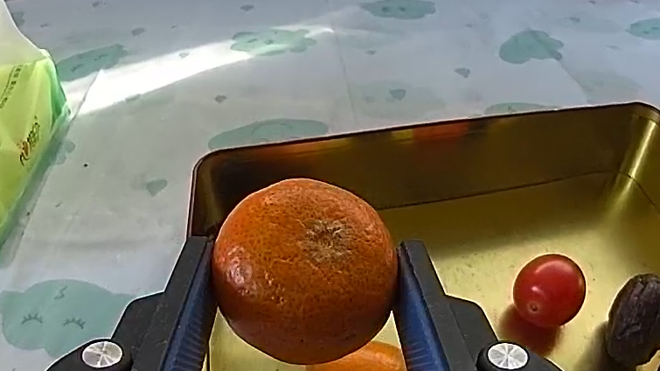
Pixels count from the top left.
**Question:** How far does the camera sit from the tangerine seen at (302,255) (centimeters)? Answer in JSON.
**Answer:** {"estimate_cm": 10.3}

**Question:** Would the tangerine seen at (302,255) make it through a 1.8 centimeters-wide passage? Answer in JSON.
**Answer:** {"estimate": false}

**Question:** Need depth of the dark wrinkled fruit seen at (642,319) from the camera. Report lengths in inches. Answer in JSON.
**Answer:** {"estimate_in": 6.3}

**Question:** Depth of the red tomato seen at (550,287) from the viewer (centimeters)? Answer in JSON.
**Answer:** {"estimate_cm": 18.7}

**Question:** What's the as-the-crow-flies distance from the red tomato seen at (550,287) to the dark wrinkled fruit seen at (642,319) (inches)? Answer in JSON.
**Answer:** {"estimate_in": 1.6}

